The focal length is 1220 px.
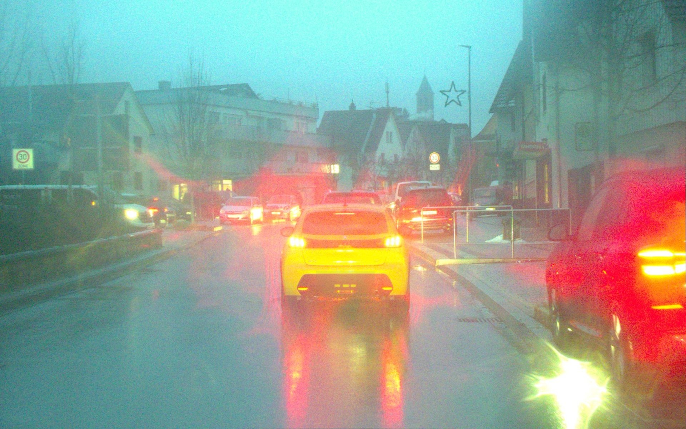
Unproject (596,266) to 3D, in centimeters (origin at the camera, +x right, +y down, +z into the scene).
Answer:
(213, 46, 1018)

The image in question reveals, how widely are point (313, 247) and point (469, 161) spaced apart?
53646 millimetres

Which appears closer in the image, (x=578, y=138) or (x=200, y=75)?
(x=578, y=138)

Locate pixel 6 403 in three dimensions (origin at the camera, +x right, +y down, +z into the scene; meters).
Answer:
(-2.46, 1.42, 9.01)

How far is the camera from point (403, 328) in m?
15.4

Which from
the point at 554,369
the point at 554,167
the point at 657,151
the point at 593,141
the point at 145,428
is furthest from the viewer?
the point at 554,167

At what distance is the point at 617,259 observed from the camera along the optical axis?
922 centimetres

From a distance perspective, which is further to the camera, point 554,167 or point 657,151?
point 554,167

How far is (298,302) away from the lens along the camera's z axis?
15.4 m

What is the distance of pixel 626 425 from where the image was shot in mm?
8273

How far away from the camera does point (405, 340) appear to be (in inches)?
606

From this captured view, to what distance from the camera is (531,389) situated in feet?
32.1

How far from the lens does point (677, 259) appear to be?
8.40m

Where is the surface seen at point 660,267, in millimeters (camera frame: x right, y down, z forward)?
(2211, 398, 8479)

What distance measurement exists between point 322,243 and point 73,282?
6.19 meters

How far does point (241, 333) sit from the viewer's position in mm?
13966

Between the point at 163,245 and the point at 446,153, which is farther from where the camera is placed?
the point at 446,153

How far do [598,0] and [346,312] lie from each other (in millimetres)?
4841

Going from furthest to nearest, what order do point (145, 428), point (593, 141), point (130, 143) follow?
1. point (130, 143)
2. point (593, 141)
3. point (145, 428)

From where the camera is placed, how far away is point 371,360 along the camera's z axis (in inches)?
604

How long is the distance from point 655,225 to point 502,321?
22.1 ft

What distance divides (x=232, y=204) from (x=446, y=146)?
13.0 m

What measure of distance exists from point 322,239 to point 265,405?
653cm
